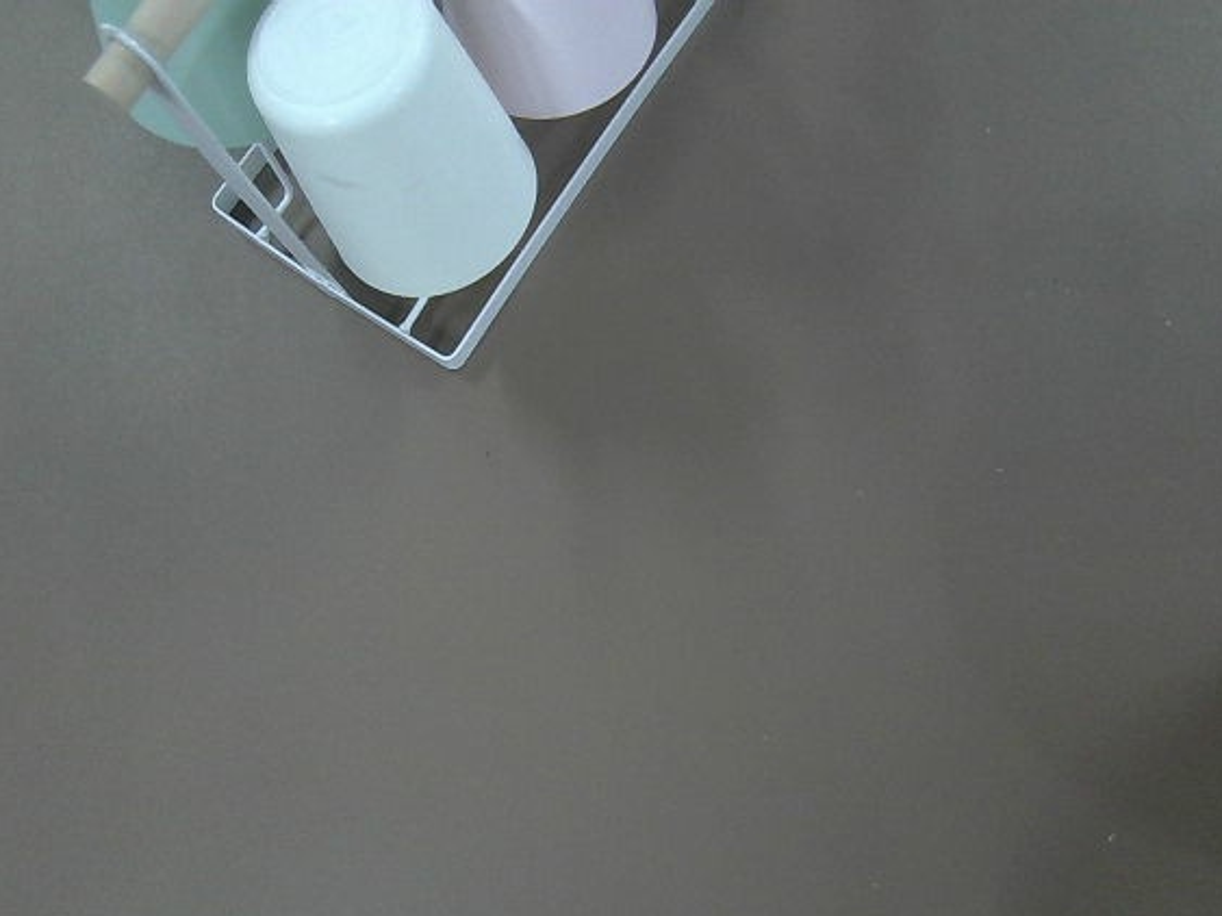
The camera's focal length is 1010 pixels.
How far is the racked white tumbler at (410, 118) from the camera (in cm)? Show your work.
Actual span ≈ 6.3 cm
Endpoints: (303, 185), (480, 76)
Span in pixels = sqrt((480 - 303)^2 + (185 - 76)^2) = 208 px
Distance from the camera = focal length * actual span / span in pixels = 1010 * 6.3 / 208 = 30.6 cm
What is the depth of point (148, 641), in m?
0.427
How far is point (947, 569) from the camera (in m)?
0.401
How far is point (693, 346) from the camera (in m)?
0.423
